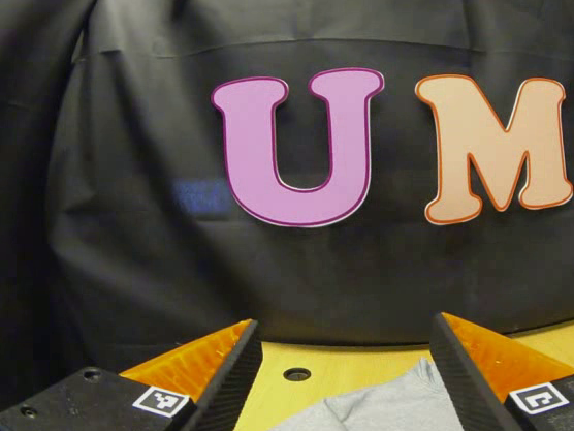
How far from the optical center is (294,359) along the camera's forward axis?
0.632m

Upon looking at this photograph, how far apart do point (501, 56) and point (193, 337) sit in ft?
3.091

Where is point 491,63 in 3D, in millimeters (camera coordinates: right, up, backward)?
(395, 334, -491)

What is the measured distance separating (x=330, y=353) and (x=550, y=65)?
33.28 inches

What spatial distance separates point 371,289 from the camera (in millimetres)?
607

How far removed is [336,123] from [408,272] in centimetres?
33.9

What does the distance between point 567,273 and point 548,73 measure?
1.623ft

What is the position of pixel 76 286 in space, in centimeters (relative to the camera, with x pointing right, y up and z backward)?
(-47.8, -19.5, -62.2)

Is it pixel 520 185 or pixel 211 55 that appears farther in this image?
pixel 211 55

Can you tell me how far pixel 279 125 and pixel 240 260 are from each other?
0.304 meters

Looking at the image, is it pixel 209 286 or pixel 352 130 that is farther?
pixel 209 286

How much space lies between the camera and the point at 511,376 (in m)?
0.078

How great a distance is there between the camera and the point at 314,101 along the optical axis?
566 mm

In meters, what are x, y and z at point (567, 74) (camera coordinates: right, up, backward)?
(0.590, 0.327, -0.452)

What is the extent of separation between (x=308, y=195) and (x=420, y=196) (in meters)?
0.203

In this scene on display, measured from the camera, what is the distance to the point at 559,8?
1.381 ft

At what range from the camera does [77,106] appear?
23.67 inches

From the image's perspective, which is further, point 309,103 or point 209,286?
point 209,286

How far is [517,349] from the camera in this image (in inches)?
3.65

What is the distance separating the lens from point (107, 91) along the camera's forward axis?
23.84 inches

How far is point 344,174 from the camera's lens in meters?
0.564
